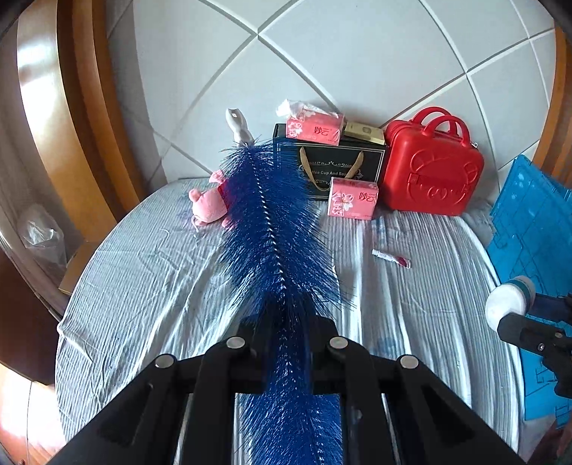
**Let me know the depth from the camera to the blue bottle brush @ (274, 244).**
12.7 centimeters.

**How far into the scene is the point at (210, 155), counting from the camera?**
67.3 centimeters.

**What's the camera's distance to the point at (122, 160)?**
55.4 centimeters.

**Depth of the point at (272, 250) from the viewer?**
12.5 centimeters.

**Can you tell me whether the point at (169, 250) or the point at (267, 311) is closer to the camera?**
The point at (267, 311).

